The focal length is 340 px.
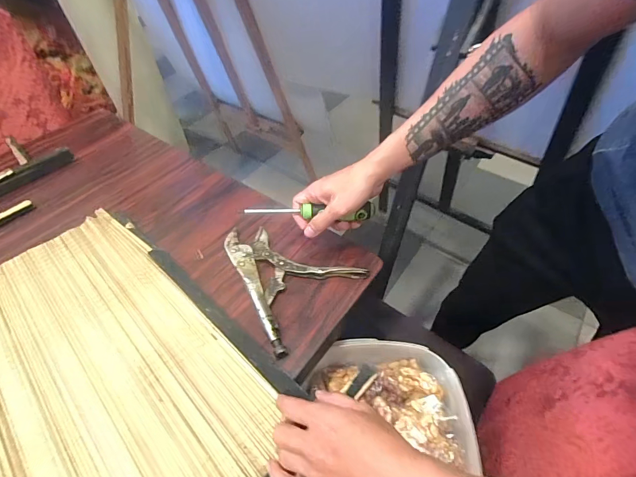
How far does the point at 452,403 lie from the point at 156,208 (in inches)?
22.21

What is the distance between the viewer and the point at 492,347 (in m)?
1.214

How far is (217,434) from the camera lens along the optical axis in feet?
1.197

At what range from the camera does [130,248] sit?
0.527 metres

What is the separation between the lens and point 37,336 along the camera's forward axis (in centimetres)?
44.7

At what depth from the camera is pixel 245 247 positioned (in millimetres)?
520

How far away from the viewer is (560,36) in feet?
1.028

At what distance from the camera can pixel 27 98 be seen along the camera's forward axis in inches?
34.31

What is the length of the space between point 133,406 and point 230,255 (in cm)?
22.0

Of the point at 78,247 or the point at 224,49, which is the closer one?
the point at 78,247

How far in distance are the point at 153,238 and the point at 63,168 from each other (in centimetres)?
29.9

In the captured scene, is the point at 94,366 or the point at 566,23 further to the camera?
the point at 94,366

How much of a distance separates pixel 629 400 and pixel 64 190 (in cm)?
87.2

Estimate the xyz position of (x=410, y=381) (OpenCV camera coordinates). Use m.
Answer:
(0.129, 0.200, 0.479)

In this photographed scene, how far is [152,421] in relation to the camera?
0.377 metres

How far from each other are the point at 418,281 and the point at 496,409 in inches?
32.75

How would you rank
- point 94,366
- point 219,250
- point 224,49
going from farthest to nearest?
point 224,49, point 219,250, point 94,366

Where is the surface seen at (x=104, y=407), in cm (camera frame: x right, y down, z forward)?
(-24.2, 19.2, 38.8)

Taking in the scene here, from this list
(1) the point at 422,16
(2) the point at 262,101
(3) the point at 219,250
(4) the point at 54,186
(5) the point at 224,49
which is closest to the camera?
(3) the point at 219,250

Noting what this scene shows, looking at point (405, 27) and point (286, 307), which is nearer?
point (286, 307)

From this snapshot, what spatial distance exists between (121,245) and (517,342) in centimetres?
124.9

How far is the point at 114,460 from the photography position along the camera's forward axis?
13.96 inches

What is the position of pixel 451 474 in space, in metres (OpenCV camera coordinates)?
(0.092, 0.164, 0.237)
